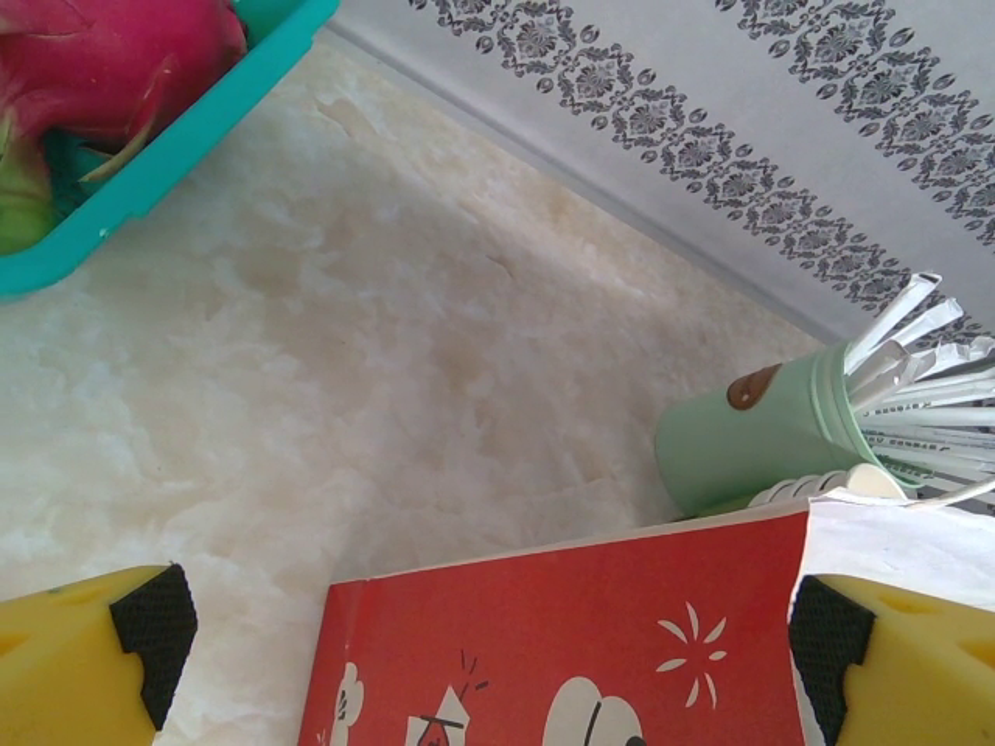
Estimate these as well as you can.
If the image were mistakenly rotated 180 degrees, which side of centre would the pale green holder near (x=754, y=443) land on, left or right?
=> Left
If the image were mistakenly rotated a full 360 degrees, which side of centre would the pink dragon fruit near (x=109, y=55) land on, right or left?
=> Left
